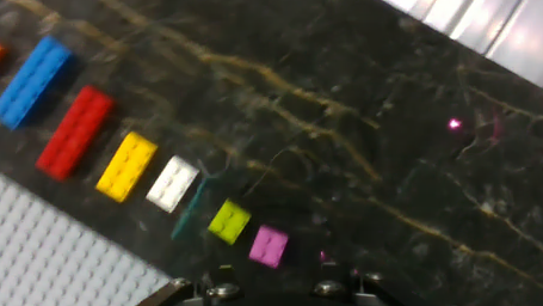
Q1. What's the depth to the spot at pixel [45, 262] (centimetres)?
A1. 29.9

Q2. Depth reading at the spot at pixel [154, 172] (centimetres)?
A2. 29.6

Q3. Work out how far the spot at pixel [272, 142] is from the camera's viewpoint. Measure in centimetres.
A3. 29.4

Q4. Depth of the spot at pixel [346, 239] from the viewer (centimetres)?
A4. 29.8

Q5. Less than 40 centimetres between the lens and the spot at pixel [25, 289]? (Y/N)
A5. Y

